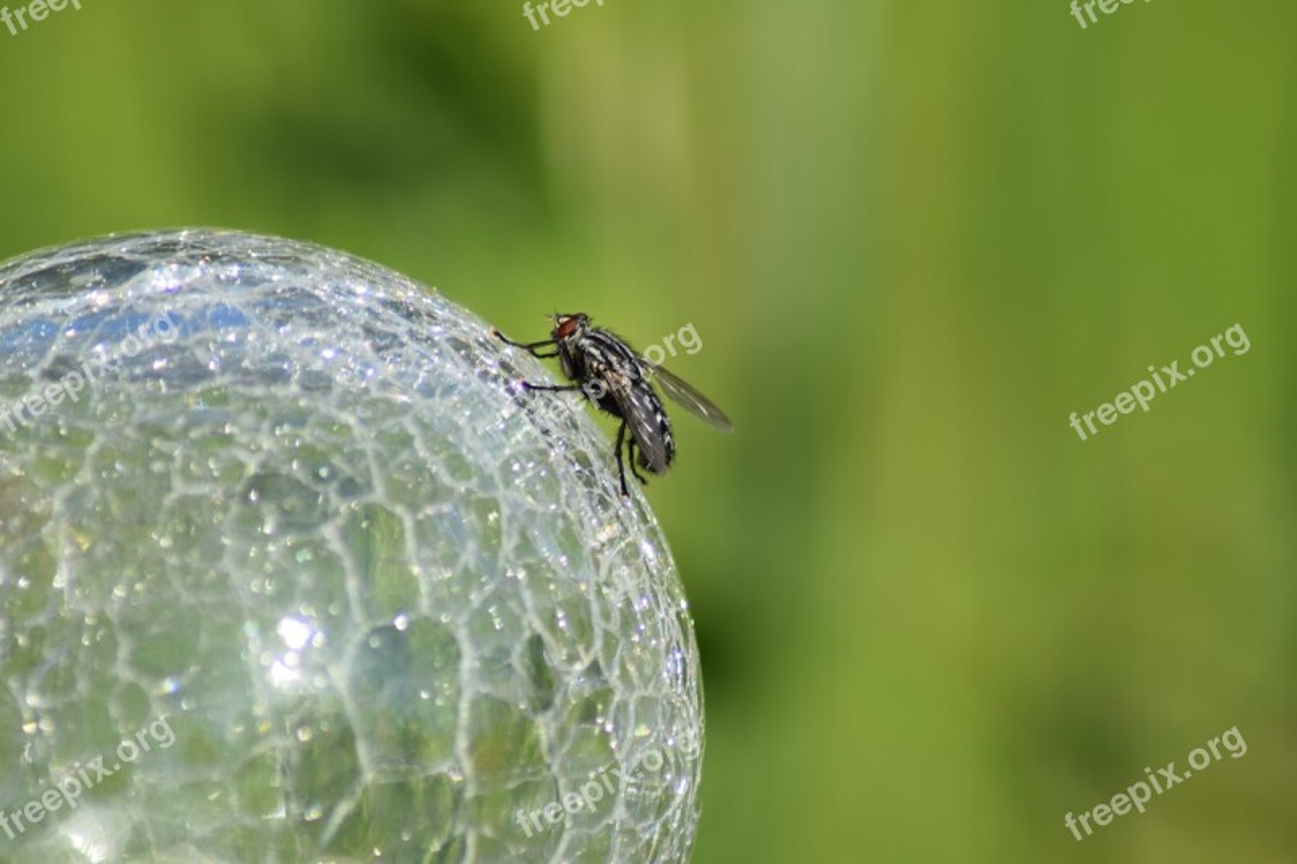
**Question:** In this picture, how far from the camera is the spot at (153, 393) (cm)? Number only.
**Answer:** 11.2

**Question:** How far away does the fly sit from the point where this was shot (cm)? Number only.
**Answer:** 13.3

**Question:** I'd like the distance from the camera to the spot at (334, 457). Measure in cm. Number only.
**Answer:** 11.1

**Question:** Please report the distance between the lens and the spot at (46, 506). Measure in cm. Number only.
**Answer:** 10.9

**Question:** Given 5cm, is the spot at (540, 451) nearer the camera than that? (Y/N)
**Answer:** N.

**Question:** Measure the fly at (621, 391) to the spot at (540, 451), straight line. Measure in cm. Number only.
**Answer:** 1.6

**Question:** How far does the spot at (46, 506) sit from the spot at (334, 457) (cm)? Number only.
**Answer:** 1.3

